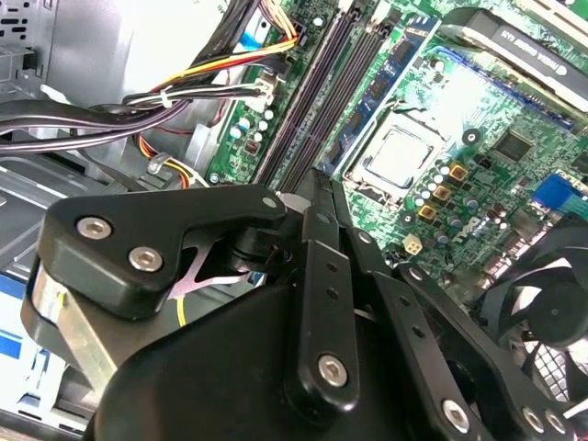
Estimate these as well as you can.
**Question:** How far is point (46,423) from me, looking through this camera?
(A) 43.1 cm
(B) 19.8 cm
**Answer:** (B) 19.8 cm

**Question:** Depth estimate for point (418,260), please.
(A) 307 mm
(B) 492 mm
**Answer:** (A) 307 mm

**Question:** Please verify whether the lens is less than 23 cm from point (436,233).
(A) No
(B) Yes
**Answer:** (A) No

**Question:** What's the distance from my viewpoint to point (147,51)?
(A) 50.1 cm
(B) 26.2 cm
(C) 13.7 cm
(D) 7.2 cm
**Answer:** (B) 26.2 cm

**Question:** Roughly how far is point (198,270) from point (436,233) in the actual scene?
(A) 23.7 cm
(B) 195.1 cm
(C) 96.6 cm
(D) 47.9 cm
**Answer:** (A) 23.7 cm

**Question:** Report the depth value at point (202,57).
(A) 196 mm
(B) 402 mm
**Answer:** (A) 196 mm

